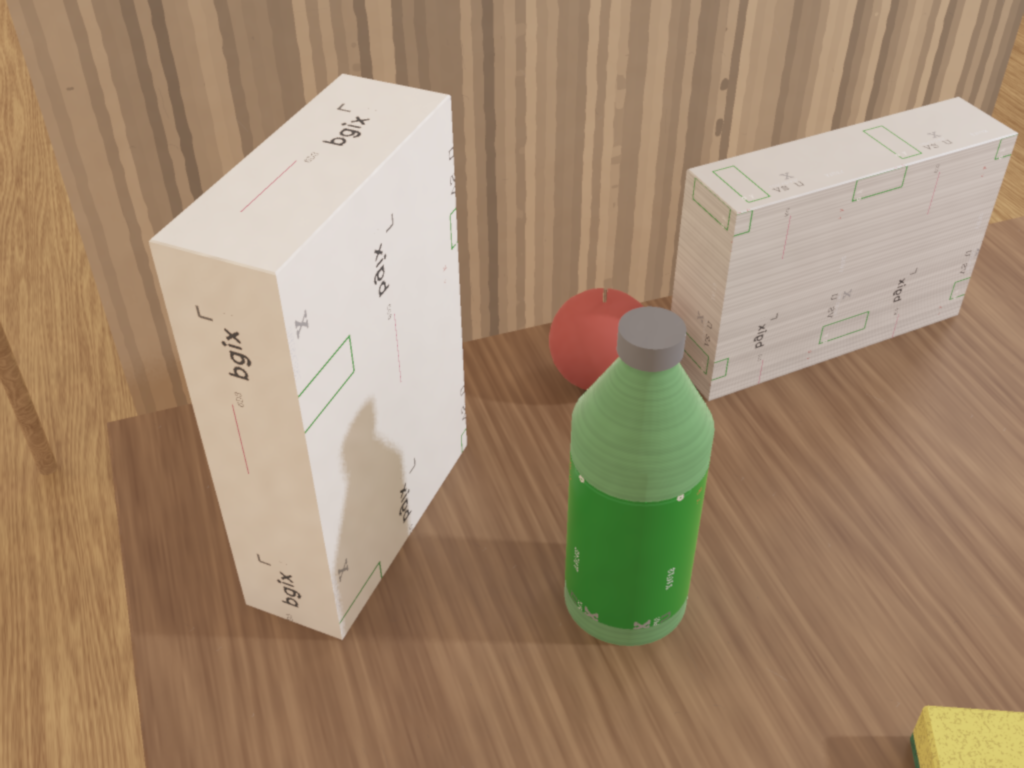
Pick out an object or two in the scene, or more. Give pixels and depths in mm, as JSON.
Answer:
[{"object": "box", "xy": [325, 342], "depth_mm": 491}]

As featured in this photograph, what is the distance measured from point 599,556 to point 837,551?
0.555ft

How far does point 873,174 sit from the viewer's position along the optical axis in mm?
670

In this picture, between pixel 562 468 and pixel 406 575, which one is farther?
pixel 562 468

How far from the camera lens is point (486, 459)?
699 mm

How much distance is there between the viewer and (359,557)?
591 millimetres

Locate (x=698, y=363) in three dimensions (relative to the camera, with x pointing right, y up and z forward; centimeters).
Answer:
(12.3, 1.4, 73.5)

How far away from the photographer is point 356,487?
0.563 m

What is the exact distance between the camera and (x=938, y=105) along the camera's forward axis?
733 mm

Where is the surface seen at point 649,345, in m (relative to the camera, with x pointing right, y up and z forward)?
(0.060, 0.017, 0.484)

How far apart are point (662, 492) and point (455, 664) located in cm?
15.7

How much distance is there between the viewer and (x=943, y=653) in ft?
1.939

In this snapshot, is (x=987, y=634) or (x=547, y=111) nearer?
(x=987, y=634)

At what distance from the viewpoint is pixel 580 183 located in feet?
3.598

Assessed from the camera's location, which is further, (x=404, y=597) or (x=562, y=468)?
(x=562, y=468)

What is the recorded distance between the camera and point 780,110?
44.17 inches

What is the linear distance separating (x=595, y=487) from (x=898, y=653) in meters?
0.201

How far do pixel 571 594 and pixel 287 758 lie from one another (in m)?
0.167
